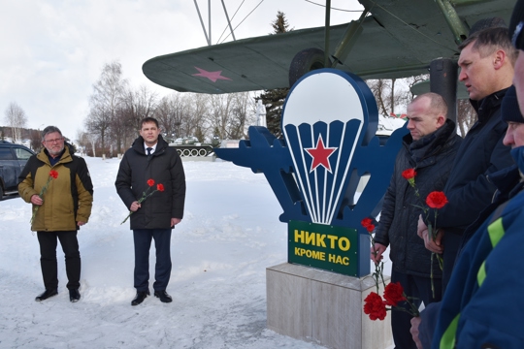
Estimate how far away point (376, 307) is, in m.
1.692
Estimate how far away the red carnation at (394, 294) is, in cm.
173.0
